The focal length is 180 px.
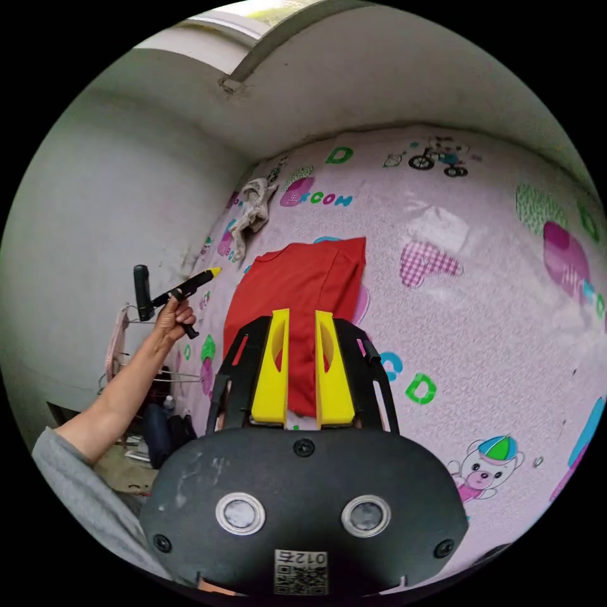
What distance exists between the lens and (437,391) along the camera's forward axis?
16.9 cm

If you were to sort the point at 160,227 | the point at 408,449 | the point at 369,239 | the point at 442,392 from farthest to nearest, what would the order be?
the point at 160,227 → the point at 369,239 → the point at 442,392 → the point at 408,449

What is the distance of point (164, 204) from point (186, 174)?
0.195 m

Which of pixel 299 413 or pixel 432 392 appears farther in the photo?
pixel 299 413

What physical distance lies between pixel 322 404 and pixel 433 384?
200 mm

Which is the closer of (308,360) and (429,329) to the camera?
(429,329)

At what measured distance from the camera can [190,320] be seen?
327 millimetres

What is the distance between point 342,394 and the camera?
0.216 ft

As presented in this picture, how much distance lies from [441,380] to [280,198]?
0.611 meters

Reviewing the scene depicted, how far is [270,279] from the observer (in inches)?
12.85

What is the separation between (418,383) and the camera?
0.187 metres

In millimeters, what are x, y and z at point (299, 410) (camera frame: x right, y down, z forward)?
(-8, 162, 254)

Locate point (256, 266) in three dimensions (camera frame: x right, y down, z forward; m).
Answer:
(-0.111, -0.097, 0.392)

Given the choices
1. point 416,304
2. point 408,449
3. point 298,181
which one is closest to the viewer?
point 408,449

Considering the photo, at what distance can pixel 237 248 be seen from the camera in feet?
1.676

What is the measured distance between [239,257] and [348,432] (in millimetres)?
561

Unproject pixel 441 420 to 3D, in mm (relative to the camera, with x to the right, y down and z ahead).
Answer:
(171, 140, 153)

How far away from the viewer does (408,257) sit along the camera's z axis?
23.3 cm

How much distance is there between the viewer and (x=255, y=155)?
0.692 m

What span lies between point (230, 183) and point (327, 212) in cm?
80.3

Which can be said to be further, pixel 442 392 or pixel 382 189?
pixel 382 189

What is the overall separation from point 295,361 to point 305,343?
34mm

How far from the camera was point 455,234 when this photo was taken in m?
0.190
